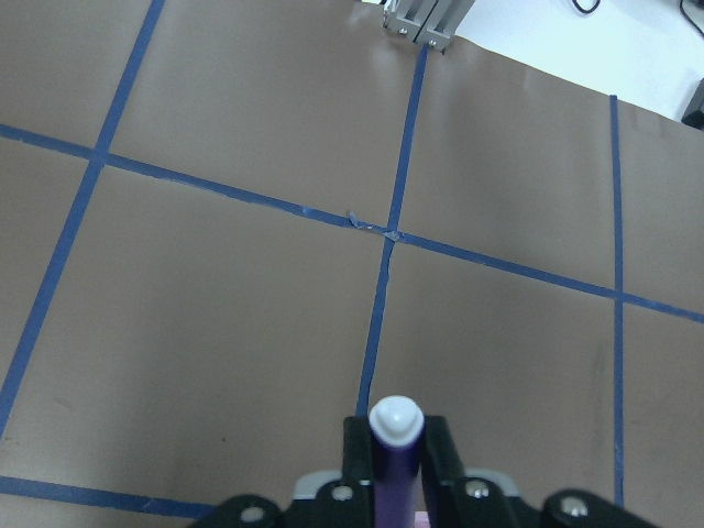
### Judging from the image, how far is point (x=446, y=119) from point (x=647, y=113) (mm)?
258 millimetres

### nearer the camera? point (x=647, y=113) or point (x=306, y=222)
Point (x=306, y=222)

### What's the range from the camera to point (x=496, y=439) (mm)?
439 millimetres

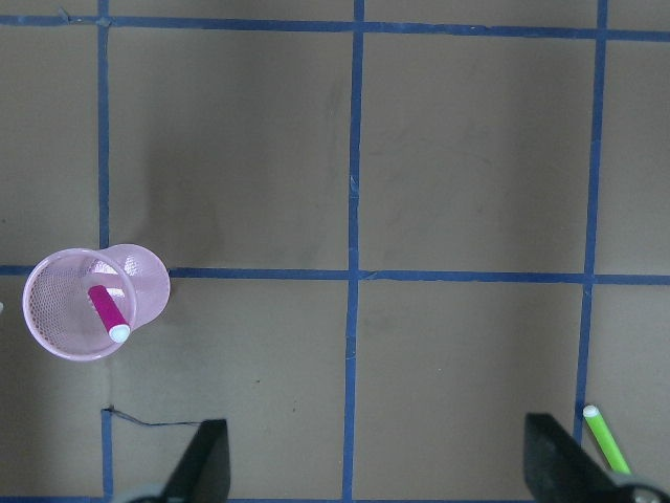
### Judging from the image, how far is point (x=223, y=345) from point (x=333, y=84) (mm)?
280 millimetres

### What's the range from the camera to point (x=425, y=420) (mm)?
505 millimetres

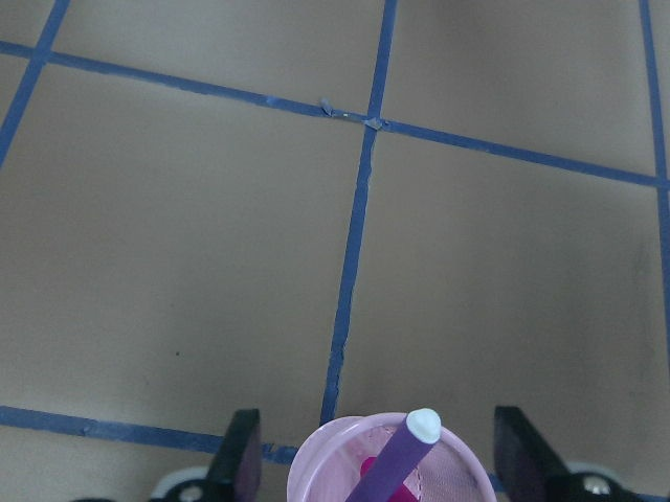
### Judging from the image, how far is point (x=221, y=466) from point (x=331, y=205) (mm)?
249 millimetres

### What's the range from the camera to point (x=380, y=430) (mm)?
233 millimetres

